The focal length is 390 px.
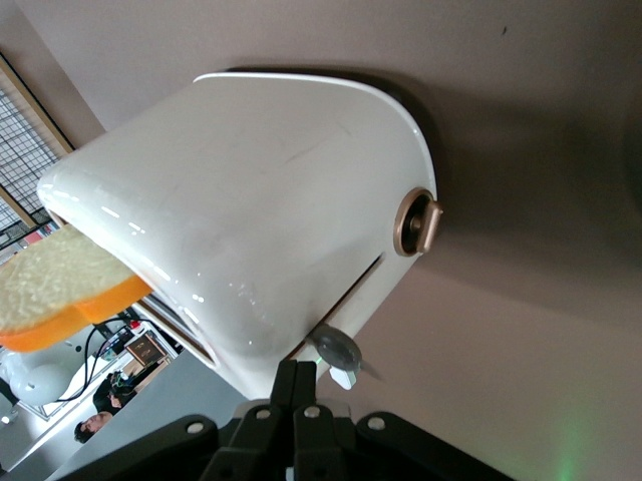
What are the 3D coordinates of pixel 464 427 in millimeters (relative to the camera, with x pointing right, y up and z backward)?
(162, -217, -446)

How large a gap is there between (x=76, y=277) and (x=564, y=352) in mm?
306

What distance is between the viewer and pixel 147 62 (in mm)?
372

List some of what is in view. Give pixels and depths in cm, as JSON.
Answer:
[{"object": "grey toaster button", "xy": [336, 349], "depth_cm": 16.2}, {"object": "round bronze knob", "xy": [416, 223], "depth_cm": 21.1}]

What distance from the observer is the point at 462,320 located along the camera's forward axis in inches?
12.47

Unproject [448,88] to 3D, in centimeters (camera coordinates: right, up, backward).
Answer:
(6.3, 7.8, -19.7)

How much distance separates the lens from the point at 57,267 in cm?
20.4

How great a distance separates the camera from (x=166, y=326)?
10.35 inches

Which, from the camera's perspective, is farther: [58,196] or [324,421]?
[58,196]

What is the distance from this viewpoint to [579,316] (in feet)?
0.780

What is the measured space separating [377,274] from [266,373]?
7.6 cm

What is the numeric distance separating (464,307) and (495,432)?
0.641ft

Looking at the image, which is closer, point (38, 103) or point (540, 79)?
point (540, 79)

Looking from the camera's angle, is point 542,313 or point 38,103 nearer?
point 542,313

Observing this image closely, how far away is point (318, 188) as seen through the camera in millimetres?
171

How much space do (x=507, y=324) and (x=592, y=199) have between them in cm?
12.8

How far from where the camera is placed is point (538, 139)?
18.5 cm

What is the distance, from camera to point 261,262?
0.501 ft
